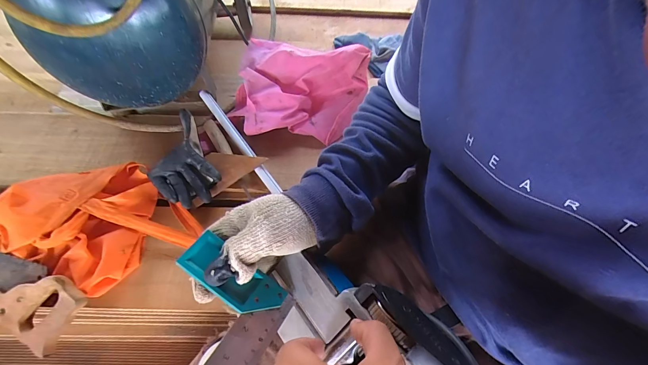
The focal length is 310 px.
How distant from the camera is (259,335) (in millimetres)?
280

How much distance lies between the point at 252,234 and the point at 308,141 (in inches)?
15.99

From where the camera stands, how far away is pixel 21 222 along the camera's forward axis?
51.2 cm

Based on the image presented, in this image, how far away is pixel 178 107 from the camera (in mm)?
727

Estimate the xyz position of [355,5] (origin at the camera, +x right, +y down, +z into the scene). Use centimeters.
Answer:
(10.5, -59.4, 105.4)

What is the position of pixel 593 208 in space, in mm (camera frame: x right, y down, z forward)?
(169, 17, 196)

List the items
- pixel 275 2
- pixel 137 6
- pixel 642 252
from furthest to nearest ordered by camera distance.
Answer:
pixel 275 2
pixel 137 6
pixel 642 252

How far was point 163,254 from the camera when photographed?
55.6 cm

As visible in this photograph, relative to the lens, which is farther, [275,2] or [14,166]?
[275,2]

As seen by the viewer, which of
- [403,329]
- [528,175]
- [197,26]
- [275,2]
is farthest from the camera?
[275,2]

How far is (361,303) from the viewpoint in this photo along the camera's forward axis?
26.9cm

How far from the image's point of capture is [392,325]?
255 millimetres

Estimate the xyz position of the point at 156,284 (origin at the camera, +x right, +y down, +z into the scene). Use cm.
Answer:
(-28.1, 17.1, 52.7)

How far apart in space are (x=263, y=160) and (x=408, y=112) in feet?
1.08

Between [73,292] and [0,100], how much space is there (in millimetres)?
701

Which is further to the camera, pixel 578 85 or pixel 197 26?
pixel 197 26

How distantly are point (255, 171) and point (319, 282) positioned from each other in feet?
1.20

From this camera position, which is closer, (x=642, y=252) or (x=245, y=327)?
(x=642, y=252)

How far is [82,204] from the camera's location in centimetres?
53.7

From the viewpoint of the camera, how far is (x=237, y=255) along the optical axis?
0.28m

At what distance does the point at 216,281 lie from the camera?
27.5cm

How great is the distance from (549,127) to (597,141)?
28 millimetres

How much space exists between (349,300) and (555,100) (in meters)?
0.21
